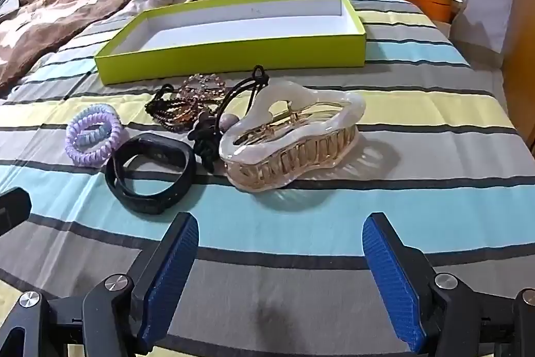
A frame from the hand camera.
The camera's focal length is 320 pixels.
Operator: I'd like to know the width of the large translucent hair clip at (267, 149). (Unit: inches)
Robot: 2.9 inches.
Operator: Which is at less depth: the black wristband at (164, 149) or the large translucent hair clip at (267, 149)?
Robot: The large translucent hair clip.
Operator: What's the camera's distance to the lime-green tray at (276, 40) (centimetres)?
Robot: 27.1 centimetres.
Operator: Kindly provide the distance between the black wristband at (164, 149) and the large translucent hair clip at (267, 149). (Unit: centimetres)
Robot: 7.8 centimetres.
